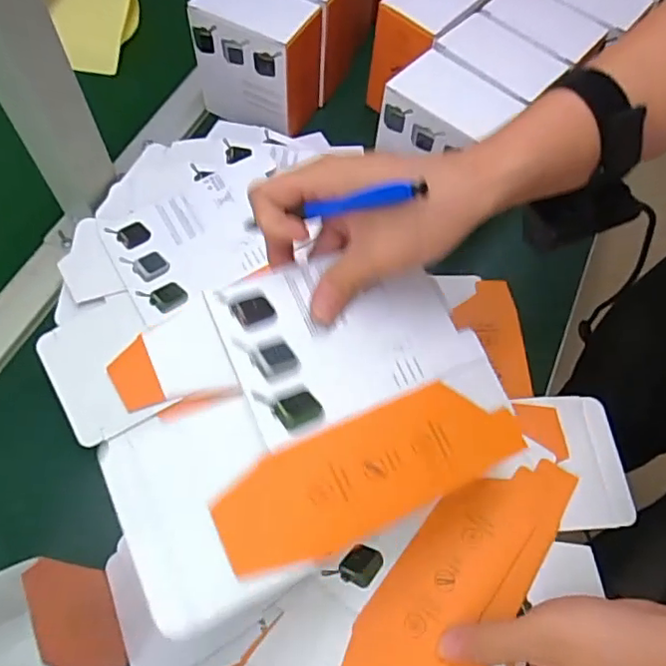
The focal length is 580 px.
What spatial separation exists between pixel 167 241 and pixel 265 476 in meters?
0.236

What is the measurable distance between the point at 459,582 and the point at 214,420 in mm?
191

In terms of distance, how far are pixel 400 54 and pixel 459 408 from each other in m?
0.351

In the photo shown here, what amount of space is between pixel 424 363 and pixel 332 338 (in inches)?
2.31

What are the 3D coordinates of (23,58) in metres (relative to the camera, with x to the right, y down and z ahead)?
(-0.204, -0.181, 0.381)

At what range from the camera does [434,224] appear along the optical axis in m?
0.310

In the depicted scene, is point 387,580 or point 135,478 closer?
point 135,478

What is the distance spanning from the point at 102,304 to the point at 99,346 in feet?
0.115

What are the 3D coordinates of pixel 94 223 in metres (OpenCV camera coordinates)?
(-0.195, -0.089, 0.473)

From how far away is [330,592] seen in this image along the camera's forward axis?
358 mm

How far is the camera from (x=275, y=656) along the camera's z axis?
34.0cm

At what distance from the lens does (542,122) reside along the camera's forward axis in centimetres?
31.1

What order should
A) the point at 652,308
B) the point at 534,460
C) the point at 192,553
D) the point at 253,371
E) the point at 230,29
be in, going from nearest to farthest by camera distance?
the point at 192,553, the point at 253,371, the point at 534,460, the point at 230,29, the point at 652,308

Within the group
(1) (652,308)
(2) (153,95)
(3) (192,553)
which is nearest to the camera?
(3) (192,553)

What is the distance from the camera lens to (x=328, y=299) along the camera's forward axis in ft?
1.090

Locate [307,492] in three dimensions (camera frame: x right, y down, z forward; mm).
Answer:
(-13, 82, 299)

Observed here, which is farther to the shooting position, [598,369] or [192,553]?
[598,369]

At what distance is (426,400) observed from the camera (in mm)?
337

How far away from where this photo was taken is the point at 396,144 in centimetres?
48.8

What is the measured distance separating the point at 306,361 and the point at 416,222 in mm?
97

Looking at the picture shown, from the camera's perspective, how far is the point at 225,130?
53.1 centimetres

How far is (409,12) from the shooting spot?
0.494 m

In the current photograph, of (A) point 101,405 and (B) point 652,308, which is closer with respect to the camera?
(A) point 101,405
